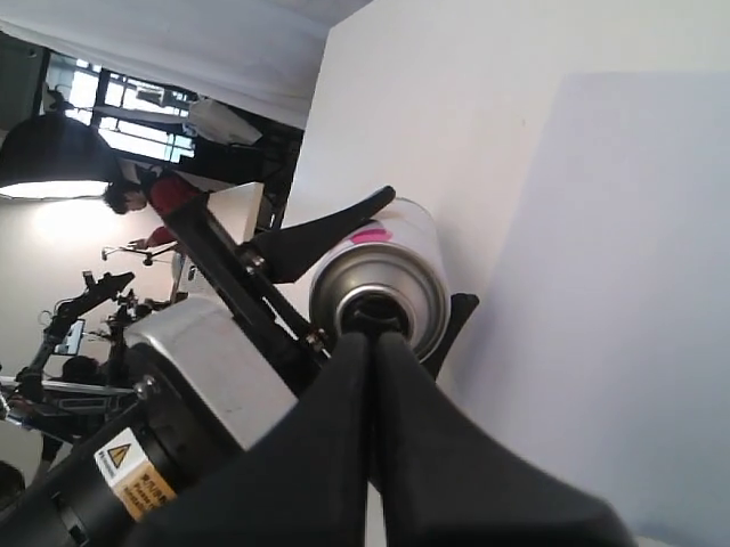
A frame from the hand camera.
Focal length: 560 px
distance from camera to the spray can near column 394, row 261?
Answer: Approximately 181 millimetres
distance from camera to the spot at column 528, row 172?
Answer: Approximately 301 millimetres
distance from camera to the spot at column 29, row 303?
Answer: Approximately 3001 millimetres
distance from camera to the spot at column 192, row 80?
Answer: Approximately 1332 millimetres
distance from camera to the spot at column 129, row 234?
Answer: Approximately 3100 millimetres
